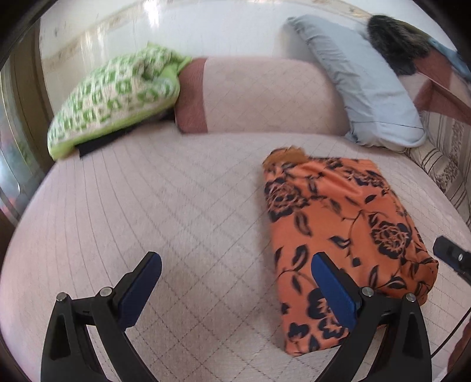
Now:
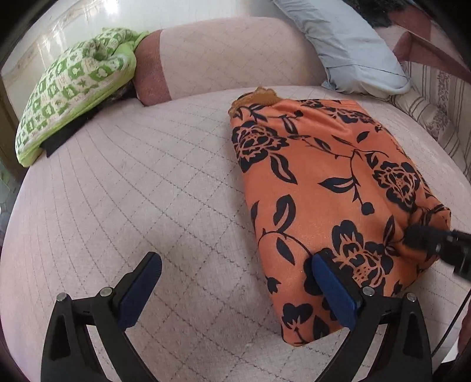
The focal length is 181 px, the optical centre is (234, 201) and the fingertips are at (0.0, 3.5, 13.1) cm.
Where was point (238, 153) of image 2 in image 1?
[269, 205]
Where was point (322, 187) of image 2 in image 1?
[329, 242]
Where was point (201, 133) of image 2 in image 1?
[237, 176]
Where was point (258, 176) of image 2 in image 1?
[284, 228]
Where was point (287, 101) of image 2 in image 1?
[313, 162]
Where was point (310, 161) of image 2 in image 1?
[323, 220]
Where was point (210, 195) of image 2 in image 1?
[241, 235]
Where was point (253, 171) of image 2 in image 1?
[280, 222]
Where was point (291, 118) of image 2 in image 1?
[314, 178]
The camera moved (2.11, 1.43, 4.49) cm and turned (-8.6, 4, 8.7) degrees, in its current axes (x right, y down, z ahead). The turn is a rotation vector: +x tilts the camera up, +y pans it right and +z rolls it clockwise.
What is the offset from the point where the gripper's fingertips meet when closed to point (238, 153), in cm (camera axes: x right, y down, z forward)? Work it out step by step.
Same point in image 1: (269, 205)
Lens distortion: too large to triangulate
Depth by eye ≈ 17.3 cm
Right of the camera = (x − centre x) × depth ÷ focal length = (238 − 234) × 17.3 ÷ 181 = 0.4 cm
Down from the camera = (y − centre y) × depth ÷ focal length = (153 − 201) × 17.3 ÷ 181 = -4.6 cm
From the fingertips = (right, down, depth) − fingertips = (0.4, -4.6, 17.3) − (0.0, 3.5, 13.1) = (0.4, -8.1, 4.2) cm
Would the fingertips close on that exact spot? no
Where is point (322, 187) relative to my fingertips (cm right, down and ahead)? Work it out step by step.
Same point in image 1: (329, 242)
Lens distortion: too large to triangulate
Depth by eye ≈ 12.3 cm
Right of the camera ≈ 6.5 cm
Down from the camera ≈ -1.1 cm
From the fingertips = (right, down, depth) − fingertips = (6.5, -1.1, 12.3) − (0.0, 3.5, 13.1) = (6.5, -4.6, -0.8) cm
Would the fingertips close on that exact spot? no
